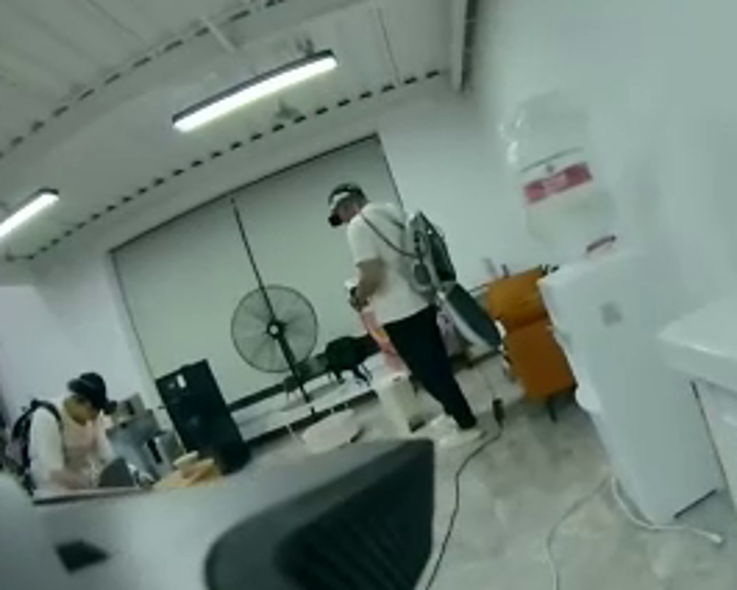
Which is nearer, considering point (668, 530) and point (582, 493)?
point (668, 530)

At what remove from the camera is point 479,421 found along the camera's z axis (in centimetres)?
261.1

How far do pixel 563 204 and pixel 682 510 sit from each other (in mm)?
1036

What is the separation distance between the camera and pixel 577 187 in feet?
3.297

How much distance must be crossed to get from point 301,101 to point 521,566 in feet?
13.527

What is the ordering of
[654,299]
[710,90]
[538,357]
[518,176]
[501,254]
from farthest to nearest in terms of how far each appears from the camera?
1. [501,254]
2. [538,357]
3. [518,176]
4. [654,299]
5. [710,90]

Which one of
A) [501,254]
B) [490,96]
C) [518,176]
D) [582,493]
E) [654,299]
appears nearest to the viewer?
[654,299]

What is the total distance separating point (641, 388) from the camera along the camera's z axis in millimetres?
979

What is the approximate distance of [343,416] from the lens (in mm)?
3531

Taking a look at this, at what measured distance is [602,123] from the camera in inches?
55.77

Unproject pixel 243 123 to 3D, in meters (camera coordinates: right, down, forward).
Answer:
(-1.319, -1.609, 4.271)

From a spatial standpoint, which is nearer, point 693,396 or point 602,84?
point 693,396

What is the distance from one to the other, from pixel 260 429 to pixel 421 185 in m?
2.884

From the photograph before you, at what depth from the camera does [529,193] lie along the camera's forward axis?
1.088 meters

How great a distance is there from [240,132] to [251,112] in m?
0.416

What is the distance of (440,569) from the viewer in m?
1.494

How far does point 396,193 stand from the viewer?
4.438 m

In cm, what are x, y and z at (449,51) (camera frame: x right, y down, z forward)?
(60.4, -232.2, 366.6)

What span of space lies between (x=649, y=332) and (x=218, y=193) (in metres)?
4.744

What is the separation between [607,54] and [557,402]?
1901 mm

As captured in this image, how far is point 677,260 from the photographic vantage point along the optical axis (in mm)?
1199

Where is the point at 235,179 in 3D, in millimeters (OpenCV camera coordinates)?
(-1489, -1186, 4809)
